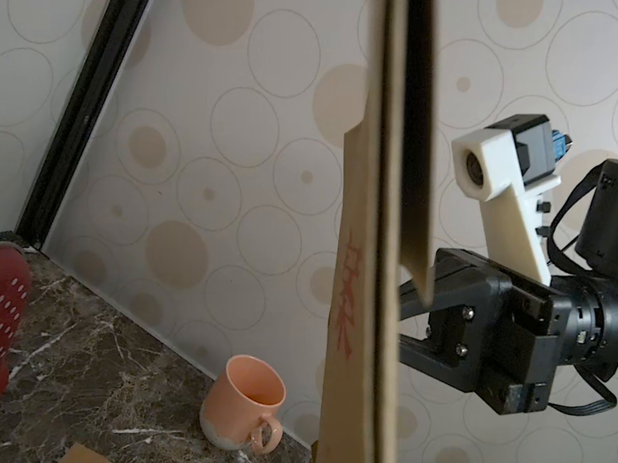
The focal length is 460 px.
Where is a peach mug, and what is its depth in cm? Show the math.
Pixel: (240, 402)
Edges: (206, 397), (278, 410)
Apparent span = √((278 − 206)² + (410 − 397)²) = 73 px
True span ≈ 9.9 cm
Depth = focal length × true span ÷ apparent span = 460 × 9.9 ÷ 73 = 62.4 cm
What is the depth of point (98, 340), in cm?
63.8
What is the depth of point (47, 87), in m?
0.625
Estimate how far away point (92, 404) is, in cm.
55.9
